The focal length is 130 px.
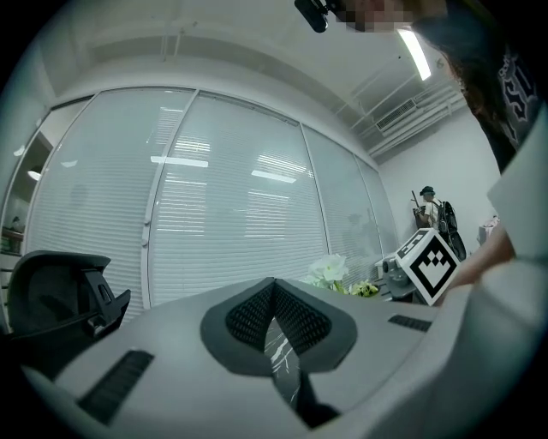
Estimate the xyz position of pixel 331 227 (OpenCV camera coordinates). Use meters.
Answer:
(0.452, 0.076, 0.968)

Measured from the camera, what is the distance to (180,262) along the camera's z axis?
0.49m

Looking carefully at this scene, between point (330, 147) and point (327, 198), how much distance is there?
789 mm

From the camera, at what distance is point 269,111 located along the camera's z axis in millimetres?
1051

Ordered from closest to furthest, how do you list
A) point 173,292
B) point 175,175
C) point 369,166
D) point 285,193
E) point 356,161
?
1. point 173,292
2. point 175,175
3. point 285,193
4. point 356,161
5. point 369,166

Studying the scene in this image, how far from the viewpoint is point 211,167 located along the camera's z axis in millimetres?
667

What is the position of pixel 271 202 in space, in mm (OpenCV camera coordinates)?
(-16, -94, 787)

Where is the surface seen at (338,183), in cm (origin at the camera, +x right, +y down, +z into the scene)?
(65.0, -35.5, 120.6)

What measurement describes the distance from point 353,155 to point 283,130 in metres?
1.28

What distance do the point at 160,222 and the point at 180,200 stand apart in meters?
0.14

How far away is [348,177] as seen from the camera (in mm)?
1368

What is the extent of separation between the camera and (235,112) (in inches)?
34.12

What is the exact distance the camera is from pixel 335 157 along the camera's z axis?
1.34 metres

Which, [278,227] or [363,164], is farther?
[363,164]

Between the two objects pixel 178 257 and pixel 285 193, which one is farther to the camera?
pixel 285 193

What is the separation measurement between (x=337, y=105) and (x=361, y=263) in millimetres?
2650

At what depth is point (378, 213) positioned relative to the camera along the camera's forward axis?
1.56m

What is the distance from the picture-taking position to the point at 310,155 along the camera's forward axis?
1.10m

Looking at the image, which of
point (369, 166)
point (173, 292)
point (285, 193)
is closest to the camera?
point (173, 292)

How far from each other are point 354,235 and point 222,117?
59.90 inches

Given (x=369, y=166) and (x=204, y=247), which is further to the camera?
(x=369, y=166)

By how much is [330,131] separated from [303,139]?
2.603 ft

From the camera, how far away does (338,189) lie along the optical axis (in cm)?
116.8
